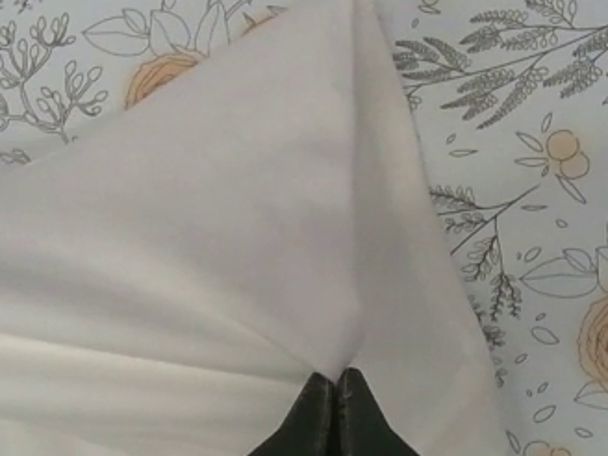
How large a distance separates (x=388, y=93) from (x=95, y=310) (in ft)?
0.414

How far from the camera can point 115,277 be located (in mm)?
260

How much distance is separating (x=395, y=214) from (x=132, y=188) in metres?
0.096

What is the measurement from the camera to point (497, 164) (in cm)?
24.8

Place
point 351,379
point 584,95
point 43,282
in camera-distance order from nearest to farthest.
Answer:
point 351,379
point 584,95
point 43,282

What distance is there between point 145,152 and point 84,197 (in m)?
0.028

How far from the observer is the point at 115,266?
26.1cm

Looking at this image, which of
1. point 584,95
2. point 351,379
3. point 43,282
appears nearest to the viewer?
point 351,379

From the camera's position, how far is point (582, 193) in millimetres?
243

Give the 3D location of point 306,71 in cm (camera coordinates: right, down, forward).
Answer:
(0.1, -5.4, 25.9)

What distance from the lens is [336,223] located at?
0.819 feet

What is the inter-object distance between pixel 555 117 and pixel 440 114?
0.126 ft

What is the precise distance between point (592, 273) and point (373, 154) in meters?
0.085

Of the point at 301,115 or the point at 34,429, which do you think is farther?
the point at 34,429

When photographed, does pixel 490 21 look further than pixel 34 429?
No

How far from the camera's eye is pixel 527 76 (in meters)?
0.246

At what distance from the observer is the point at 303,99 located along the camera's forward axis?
0.848ft

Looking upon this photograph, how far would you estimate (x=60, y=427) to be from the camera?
0.276 metres

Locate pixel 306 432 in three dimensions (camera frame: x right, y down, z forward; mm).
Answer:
(0, 30, 104)

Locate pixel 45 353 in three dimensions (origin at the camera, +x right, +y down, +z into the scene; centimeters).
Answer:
(-9.1, 4.4, 25.9)

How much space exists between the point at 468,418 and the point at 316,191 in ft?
0.307

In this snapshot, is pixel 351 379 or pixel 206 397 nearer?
pixel 351 379

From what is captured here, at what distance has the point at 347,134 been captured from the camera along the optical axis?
0.253 m
